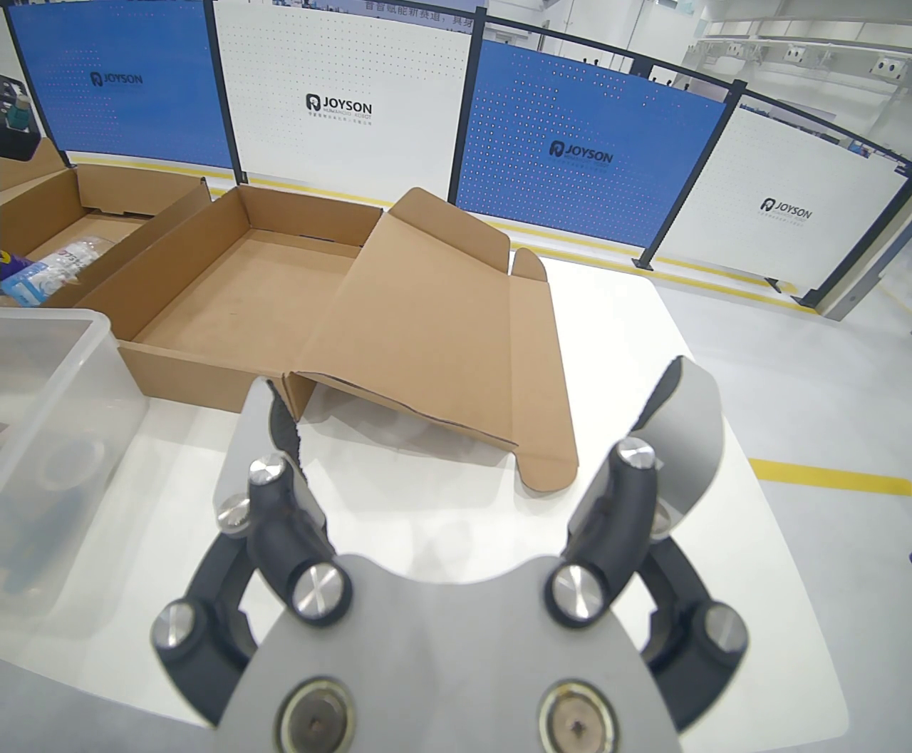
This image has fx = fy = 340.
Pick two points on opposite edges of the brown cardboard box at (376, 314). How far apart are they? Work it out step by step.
Real size ≈ 47.8 cm
Edges: (138, 256), (560, 359)
Size in the image = √((560 - 138)² + (359 - 256)²) = 434 px
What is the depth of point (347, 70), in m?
1.882
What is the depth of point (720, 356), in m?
1.752
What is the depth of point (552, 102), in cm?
191.7
